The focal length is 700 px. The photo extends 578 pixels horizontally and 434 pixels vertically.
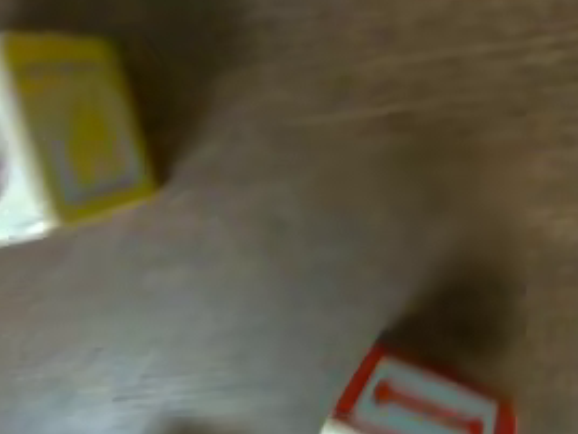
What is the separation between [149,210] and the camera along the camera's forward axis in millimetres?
140

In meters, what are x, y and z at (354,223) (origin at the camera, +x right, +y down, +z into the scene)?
(0.012, 0.001, 0.126)

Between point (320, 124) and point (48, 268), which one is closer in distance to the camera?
point (320, 124)

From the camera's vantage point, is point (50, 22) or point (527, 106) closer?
point (527, 106)

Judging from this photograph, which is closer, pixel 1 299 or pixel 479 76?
pixel 479 76

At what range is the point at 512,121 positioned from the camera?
11.3 centimetres

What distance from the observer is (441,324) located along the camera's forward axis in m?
0.125

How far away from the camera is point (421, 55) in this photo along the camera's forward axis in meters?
0.116

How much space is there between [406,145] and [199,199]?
0.135ft

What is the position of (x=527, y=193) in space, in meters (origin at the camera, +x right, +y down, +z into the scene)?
(0.040, -0.004, 0.114)

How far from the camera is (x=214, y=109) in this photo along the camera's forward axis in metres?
0.131

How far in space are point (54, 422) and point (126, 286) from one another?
3.9 centimetres

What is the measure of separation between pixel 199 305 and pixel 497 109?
0.069 m

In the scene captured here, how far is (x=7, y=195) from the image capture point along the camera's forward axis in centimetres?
11.2

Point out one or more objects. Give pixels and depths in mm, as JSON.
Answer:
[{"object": "red-faced cube", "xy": [430, 413], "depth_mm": 112}]

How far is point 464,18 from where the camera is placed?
112 millimetres

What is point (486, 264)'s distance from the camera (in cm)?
11.9

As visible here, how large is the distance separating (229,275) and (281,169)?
0.024 metres
